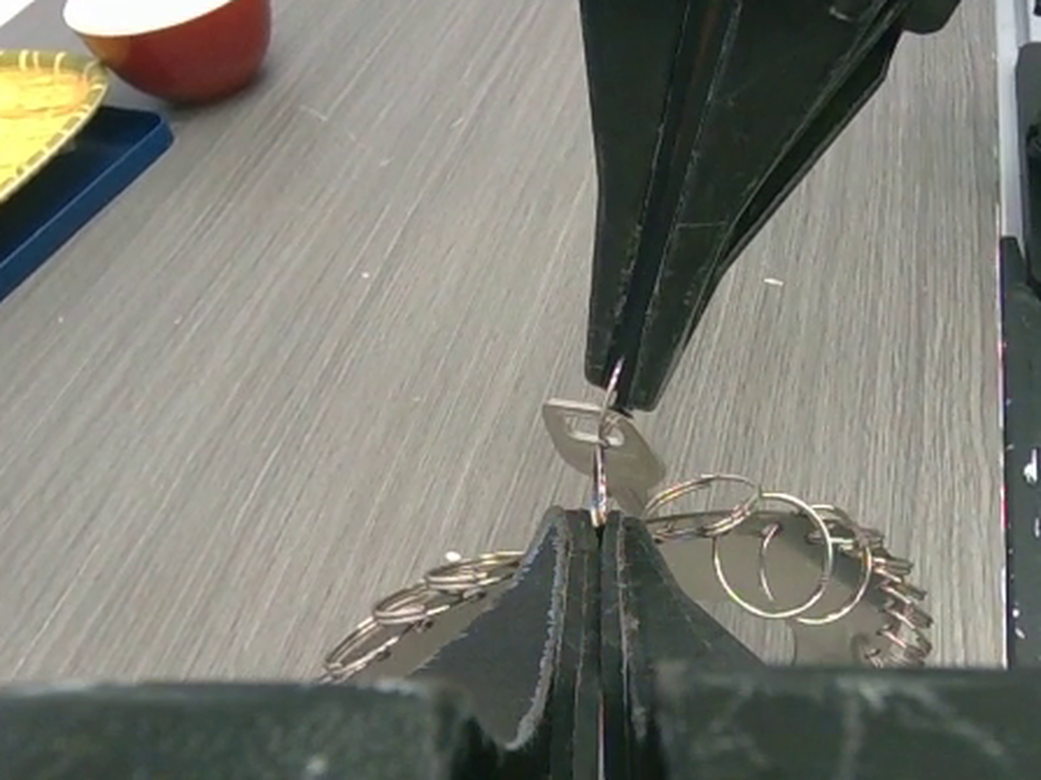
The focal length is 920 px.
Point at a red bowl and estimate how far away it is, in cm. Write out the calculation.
Location: (194, 54)
Edge pixels: (84, 40), (268, 10)
Size in the image = sqrt((268 - 84)**2 + (40 - 10)**2) = 186 px
Actual size ~ 10.1 cm
Distance = focal length * actual size / size in the image = 920 * 10.1 / 186 = 50.0 cm
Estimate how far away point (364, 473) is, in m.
0.36
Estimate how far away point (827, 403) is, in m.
0.36
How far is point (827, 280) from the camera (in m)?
0.40
